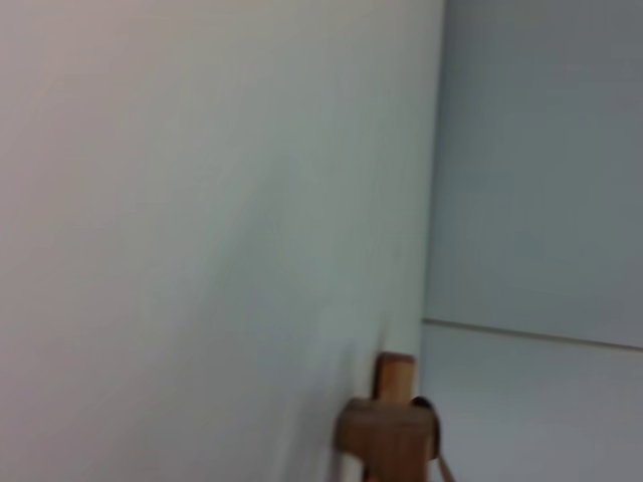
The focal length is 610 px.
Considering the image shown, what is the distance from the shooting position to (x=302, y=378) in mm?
161

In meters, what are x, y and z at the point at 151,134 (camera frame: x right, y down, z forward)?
(-0.020, -0.013, 0.074)

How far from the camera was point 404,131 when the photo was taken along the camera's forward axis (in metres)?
0.328

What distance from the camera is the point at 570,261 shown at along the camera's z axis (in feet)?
1.859

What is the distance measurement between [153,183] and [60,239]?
0.057 ft

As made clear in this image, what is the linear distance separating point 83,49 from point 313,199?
0.314ft

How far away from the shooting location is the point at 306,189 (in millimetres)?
146

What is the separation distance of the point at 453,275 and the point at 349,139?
17.45 inches

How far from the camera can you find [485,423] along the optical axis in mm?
778

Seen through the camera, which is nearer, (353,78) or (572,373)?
(353,78)

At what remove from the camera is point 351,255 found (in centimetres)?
21.1

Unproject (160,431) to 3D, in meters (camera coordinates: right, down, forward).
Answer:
(-0.021, 0.026, 0.084)

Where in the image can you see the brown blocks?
(387, 433)

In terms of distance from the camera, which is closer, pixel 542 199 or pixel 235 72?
pixel 235 72

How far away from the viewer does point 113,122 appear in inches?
2.62

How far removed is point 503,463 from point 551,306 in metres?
0.345

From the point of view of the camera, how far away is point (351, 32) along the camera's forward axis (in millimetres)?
177

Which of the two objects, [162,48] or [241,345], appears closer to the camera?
[162,48]
